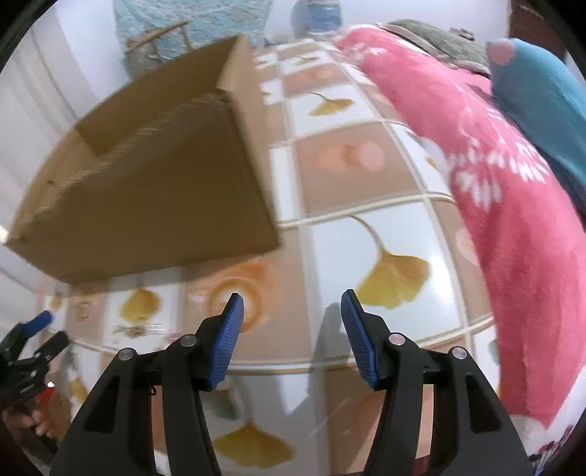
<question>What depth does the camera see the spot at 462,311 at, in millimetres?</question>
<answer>106 millimetres</answer>
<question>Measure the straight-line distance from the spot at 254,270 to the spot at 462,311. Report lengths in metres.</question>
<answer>0.14 metres</answer>
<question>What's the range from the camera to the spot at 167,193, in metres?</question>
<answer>0.10 metres</answer>
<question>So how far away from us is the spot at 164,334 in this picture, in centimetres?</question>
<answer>14 centimetres</answer>
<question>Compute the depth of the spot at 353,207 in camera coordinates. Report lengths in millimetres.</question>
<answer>158 millimetres</answer>
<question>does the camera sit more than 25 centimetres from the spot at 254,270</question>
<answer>No</answer>
